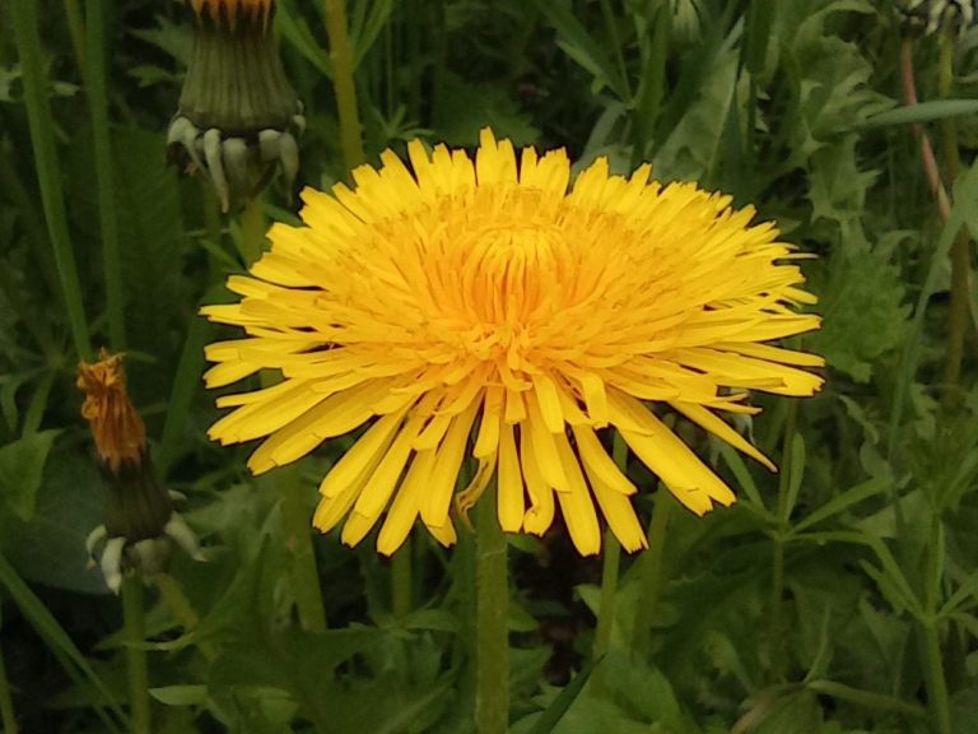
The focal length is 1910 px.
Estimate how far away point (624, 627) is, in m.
0.19
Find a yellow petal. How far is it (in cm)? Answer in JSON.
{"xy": [447, 469], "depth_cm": 13.9}
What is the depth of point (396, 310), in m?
0.14
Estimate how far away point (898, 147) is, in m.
0.23
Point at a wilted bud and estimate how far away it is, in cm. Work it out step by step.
Location: (126, 479)
Opposite edges: (103, 349), (149, 574)
Apparent size = √((149 − 103)² + (574 − 349)²) = 230 px
Physical size ≈ 2.0 cm
Distance from the camera = focal length × physical size ÷ apparent size = 1910 × 2.0 ÷ 230 = 16.6 cm
